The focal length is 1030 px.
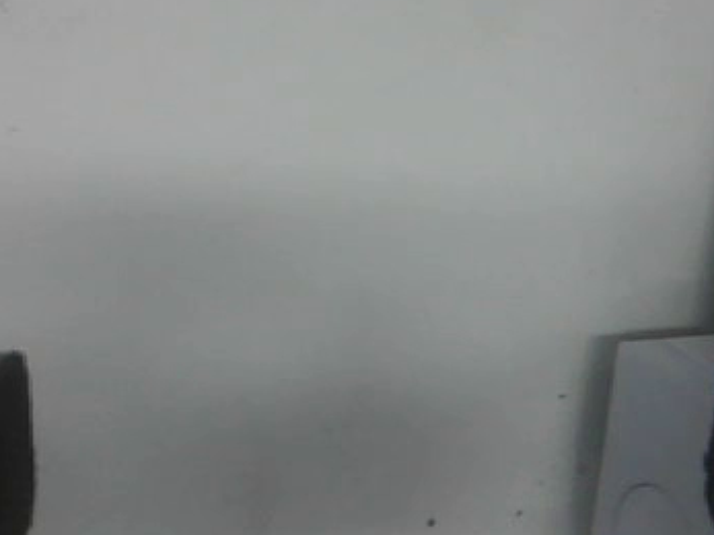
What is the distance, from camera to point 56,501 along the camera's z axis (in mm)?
261

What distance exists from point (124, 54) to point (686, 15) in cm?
15.2

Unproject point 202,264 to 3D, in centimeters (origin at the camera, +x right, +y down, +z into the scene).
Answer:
(-3.8, -0.1, 25.6)

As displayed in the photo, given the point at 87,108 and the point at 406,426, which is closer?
the point at 87,108

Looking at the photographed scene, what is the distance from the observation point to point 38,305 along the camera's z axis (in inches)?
9.71

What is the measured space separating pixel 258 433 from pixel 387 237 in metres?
0.06

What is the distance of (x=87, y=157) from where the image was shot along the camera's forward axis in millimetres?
241

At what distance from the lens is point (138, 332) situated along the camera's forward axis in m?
0.26

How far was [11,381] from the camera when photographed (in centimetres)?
11.3

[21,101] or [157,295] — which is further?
[157,295]

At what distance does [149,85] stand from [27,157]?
3.2 cm

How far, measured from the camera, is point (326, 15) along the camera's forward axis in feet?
0.82

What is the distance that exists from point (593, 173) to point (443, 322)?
2.30 inches

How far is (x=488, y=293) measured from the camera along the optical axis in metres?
0.28

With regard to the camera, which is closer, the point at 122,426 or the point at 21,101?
the point at 21,101

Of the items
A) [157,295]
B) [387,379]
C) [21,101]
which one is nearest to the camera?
[21,101]

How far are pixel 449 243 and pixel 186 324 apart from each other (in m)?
0.07

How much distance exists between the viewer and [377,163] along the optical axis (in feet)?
0.86

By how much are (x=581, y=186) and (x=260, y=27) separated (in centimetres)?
10.0

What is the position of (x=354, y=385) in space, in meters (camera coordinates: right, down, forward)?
(0.000, 0.031, 0.277)

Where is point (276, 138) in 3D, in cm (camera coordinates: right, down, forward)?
(-2.0, -3.2, 25.3)

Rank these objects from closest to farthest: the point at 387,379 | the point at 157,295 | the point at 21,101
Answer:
1. the point at 21,101
2. the point at 157,295
3. the point at 387,379

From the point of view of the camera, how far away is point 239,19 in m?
0.24
